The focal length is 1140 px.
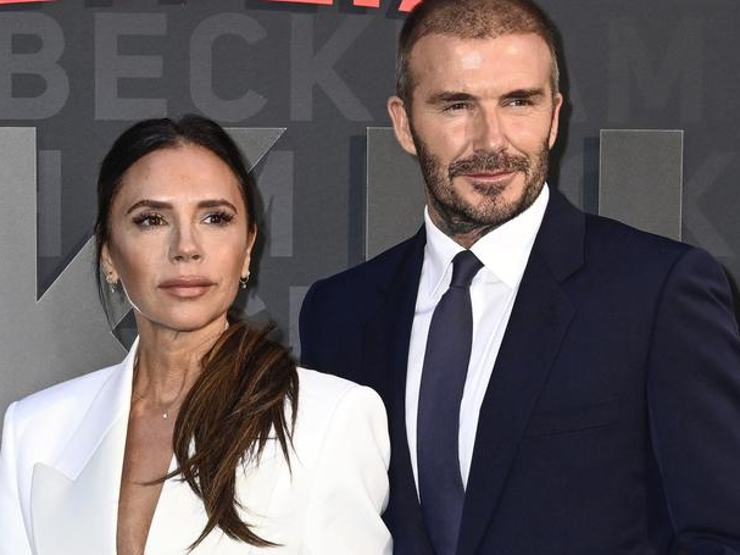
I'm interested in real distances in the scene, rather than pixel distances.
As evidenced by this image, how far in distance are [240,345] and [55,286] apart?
6.29ft

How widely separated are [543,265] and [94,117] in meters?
2.23

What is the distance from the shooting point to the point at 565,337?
7.96 feet

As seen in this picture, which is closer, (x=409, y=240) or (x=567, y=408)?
(x=567, y=408)

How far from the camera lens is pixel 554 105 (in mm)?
2681

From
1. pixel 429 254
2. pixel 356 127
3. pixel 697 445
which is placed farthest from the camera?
pixel 356 127

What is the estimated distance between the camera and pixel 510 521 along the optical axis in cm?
236

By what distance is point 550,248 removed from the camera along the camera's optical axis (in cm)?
252

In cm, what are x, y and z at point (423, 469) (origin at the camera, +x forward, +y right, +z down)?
(242, 11, 41)

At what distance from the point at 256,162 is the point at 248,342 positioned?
5.78 feet

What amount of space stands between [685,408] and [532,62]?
2.78 feet

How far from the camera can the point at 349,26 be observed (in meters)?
4.17

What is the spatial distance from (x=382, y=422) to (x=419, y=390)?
0.15 meters

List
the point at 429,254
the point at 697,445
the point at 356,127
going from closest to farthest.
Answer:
1. the point at 697,445
2. the point at 429,254
3. the point at 356,127

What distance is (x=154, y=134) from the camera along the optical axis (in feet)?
8.29

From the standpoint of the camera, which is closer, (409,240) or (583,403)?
(583,403)

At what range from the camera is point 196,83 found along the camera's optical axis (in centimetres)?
418

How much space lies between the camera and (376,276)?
9.50 feet

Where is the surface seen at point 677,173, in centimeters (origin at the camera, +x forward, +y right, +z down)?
(426, 115, -39)

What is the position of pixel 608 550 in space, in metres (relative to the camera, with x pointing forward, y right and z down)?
(2.34, 0.49, 0.56)

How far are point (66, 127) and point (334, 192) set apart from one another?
3.31 ft

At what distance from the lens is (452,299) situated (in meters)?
2.55

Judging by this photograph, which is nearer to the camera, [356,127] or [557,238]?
[557,238]
